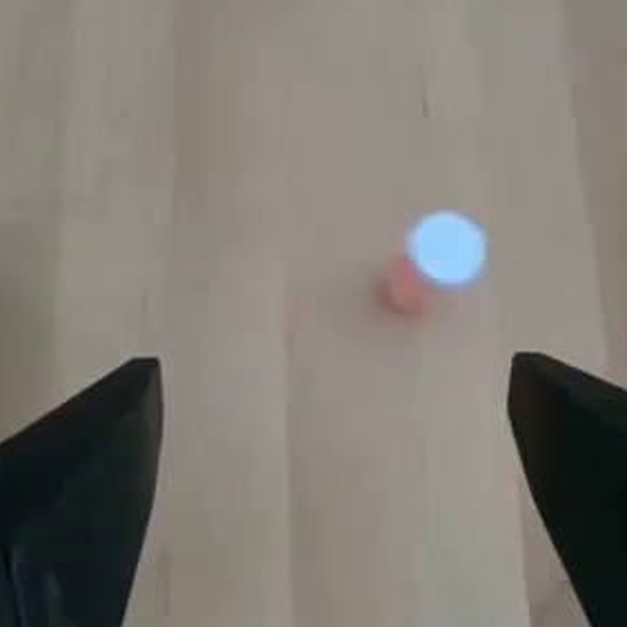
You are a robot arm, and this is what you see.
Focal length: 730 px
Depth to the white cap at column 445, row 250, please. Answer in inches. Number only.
10

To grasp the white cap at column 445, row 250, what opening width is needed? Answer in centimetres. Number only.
3

